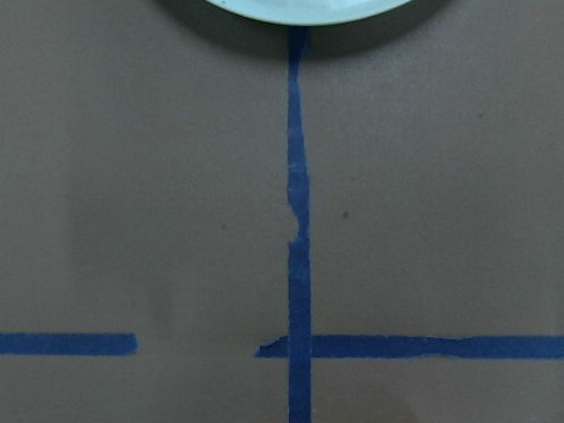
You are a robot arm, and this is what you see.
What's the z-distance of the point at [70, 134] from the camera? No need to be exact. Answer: 244 mm
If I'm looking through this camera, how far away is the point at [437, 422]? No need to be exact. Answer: 226 mm
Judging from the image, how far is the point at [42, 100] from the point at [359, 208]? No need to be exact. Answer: 157 mm
